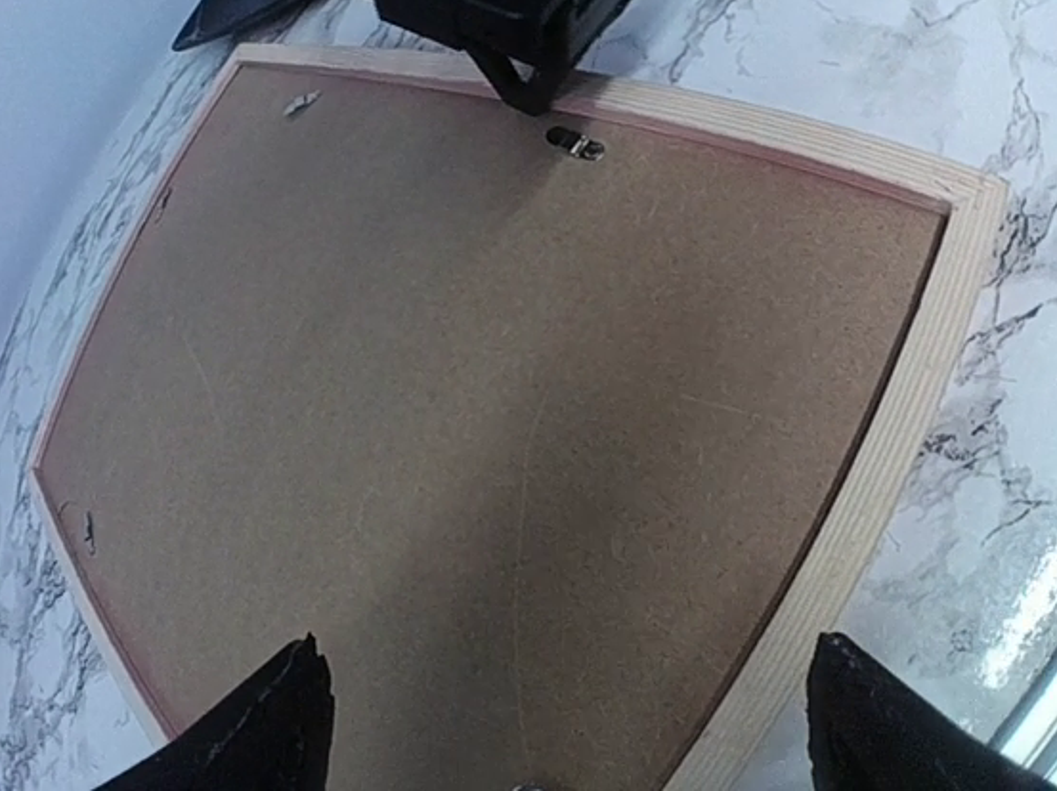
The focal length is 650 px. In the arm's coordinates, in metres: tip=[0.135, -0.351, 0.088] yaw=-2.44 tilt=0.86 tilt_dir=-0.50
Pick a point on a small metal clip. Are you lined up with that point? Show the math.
Small metal clip: pixel (559, 136)
Spot straight below the gripper: (681, 635)
Error right in the picture ~ -0.032 m
Error up in the picture ~ 0.170 m
Picture right, in the arm's axes = (cos(yaw), sin(yaw)) = (cos(-2.44), sin(-2.44)) = (-0.764, -0.645)
Picture up, in the arm's axes = (-sin(yaw), cos(yaw)) = (0.645, -0.764)
Move = error right * picture right + error up * picture up = -0.032 * (-0.764, -0.645) + 0.170 * (0.645, -0.764) = (0.134, -0.109) m
Goal = tip + move = (0.135, -0.351) + (0.134, -0.109) = (0.269, -0.460) m
Distance to move = sqrt(0.134**2 + (-0.109)**2) = 0.173 m
Lined up (within 0.02 m)? 0.173 >= 0.02, so no
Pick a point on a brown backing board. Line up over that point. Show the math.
Brown backing board: pixel (559, 400)
Spot straight below the gripper: (681, 635)
Error right in the picture ~ -0.034 m
Error up in the picture ~ 0.070 m
Picture right, in the arm's axes = (cos(yaw), sin(yaw)) = (cos(-2.44), sin(-2.44)) = (-0.764, -0.645)
Picture up, in the arm's axes = (-sin(yaw), cos(yaw)) = (0.645, -0.764)
Move = error right * picture right + error up * picture up = -0.034 * (-0.764, -0.645) + 0.070 * (0.645, -0.764) = (0.071, -0.032) m
Goal = tip + move = (0.135, -0.351) + (0.071, -0.032) = (0.206, -0.383) m
Distance to move = sqrt(0.071**2 + (-0.032)**2) = 0.078 m
Lined up before the move (within 0.02 m)? 0.078 >= 0.02, so no
